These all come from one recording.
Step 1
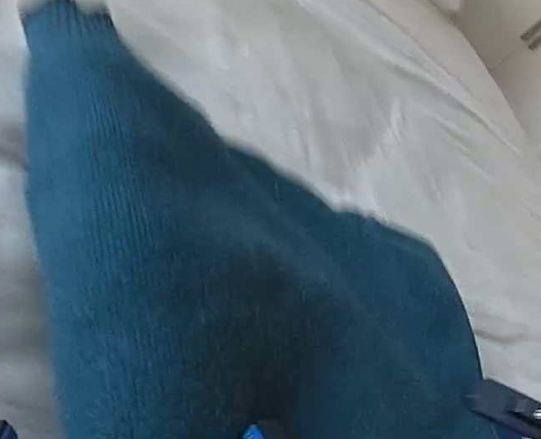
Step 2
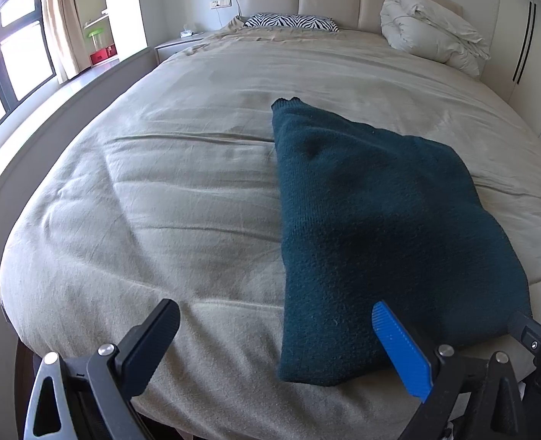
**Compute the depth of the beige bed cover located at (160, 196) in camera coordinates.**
192 mm

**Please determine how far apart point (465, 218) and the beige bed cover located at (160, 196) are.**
262 mm

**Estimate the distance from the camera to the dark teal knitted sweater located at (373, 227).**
128 mm

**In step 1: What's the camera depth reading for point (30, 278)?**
143 mm

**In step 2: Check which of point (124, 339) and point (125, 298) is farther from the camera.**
point (125, 298)

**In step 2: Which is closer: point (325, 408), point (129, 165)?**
point (325, 408)

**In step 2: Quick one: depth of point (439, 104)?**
396 mm

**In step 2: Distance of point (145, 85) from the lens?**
414 mm

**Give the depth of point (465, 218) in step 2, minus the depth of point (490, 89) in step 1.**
-1101 mm

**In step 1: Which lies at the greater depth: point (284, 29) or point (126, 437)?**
point (284, 29)

